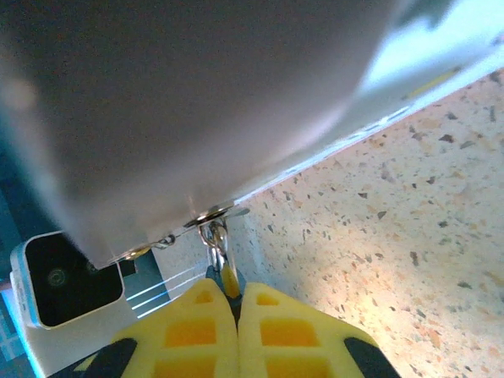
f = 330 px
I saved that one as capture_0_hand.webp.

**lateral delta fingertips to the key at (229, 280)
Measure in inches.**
0.1 inches to the left

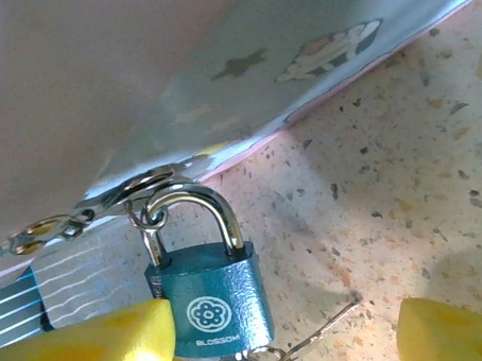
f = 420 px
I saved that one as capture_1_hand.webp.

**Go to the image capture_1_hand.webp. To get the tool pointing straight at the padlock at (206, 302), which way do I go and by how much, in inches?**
0.7 inches to the left / 0.1 inches up

